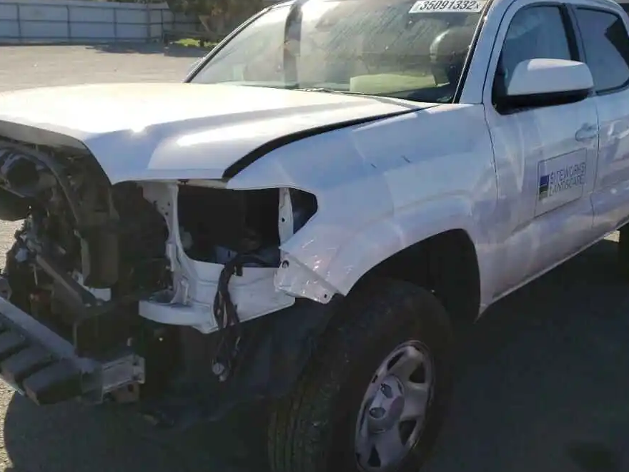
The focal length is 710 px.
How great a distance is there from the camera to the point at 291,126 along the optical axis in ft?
8.17

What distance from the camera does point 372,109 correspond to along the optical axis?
2832mm

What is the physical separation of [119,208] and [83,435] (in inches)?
53.9

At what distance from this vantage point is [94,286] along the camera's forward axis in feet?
8.09

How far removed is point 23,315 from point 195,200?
871mm

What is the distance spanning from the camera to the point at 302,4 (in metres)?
4.18

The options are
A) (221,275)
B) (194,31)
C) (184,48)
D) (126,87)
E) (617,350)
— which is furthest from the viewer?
(194,31)

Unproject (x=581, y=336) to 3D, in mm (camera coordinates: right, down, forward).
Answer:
(1688, 635, 4439)

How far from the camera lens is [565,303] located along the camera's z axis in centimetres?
498

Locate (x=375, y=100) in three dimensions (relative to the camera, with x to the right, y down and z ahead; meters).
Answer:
(0.27, -0.59, 3.05)

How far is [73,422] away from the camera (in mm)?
3370

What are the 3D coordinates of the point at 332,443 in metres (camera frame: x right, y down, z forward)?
(0.06, 0.71, 2.45)

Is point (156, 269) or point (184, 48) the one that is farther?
point (184, 48)

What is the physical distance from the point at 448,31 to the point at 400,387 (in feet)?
5.63

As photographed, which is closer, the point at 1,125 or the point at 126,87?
the point at 1,125

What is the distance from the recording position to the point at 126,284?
246 centimetres

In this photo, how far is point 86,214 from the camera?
2386 millimetres

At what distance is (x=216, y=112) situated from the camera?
104 inches

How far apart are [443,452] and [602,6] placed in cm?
298

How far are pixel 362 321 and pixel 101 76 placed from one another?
18.9 meters

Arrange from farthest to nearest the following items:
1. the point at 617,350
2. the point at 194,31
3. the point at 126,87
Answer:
the point at 194,31 → the point at 617,350 → the point at 126,87

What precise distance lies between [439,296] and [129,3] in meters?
46.7

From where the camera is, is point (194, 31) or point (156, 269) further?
point (194, 31)
